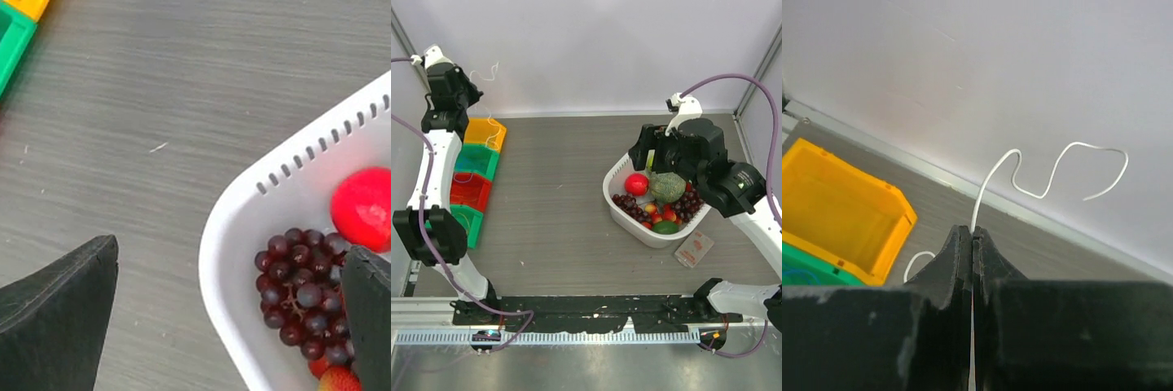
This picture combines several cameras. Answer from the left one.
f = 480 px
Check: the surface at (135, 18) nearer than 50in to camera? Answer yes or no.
Yes
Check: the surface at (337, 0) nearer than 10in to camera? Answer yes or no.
No
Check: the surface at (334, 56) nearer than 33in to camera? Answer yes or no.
Yes
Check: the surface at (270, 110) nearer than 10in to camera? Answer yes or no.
No
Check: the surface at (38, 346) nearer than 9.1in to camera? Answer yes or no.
Yes
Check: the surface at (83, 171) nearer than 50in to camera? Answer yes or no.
Yes
